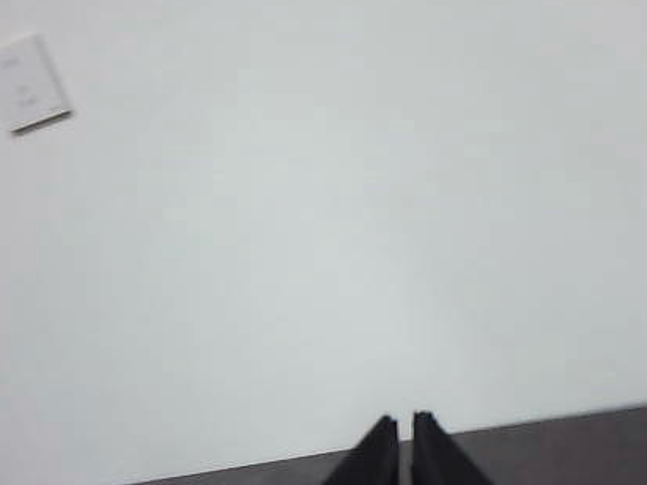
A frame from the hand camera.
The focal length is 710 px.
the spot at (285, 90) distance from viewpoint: 29.0 in
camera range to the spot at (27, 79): 31.9 in
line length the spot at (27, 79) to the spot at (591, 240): 24.3 in
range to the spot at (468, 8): 26.1 in
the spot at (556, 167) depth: 26.7 in
